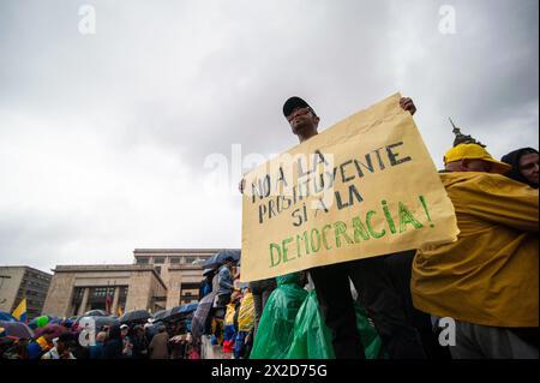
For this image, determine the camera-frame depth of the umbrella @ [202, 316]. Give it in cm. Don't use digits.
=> four hundred ninety centimetres
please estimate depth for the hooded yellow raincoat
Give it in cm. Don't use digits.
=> one hundred sixty-four centimetres
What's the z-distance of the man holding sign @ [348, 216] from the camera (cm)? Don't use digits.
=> one hundred eighty-three centimetres
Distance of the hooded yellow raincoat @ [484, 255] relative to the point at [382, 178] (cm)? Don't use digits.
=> sixty-eight centimetres
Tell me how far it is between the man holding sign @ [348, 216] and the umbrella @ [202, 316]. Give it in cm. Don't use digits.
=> three hundred ninety-five centimetres
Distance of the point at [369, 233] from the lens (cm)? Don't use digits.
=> one hundred seventy-five centimetres
